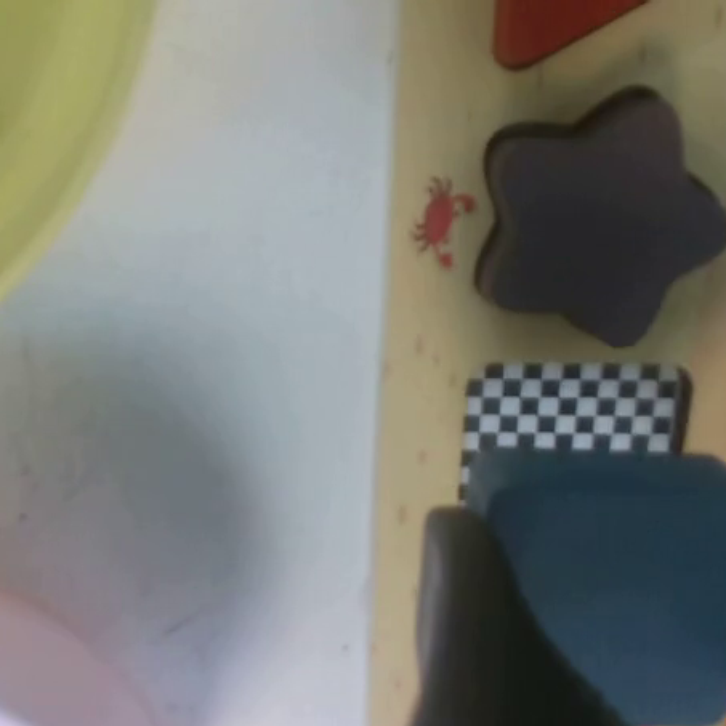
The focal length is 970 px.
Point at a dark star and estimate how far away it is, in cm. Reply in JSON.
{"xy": [600, 217], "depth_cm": 14.1}
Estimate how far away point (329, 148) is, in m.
0.15
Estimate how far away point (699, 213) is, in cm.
14.2
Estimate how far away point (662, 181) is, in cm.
14.0
